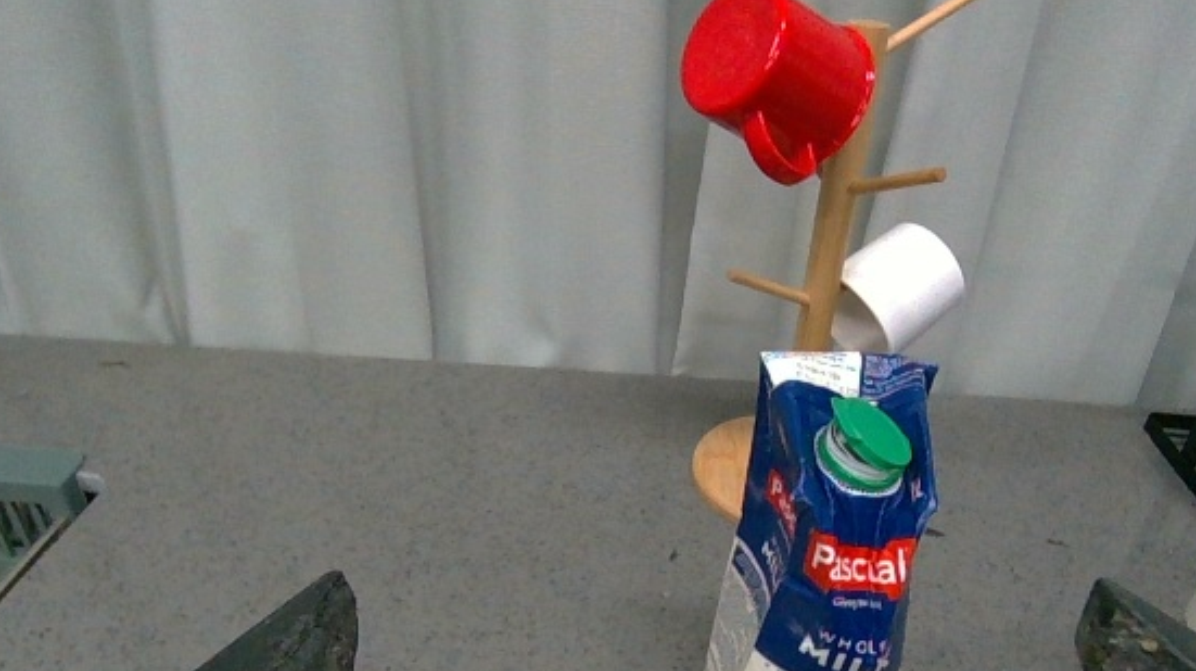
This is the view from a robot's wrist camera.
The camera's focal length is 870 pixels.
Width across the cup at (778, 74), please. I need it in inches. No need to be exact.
3 inches.
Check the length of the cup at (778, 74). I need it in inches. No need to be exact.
4 inches.
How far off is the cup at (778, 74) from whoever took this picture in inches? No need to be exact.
15 inches.
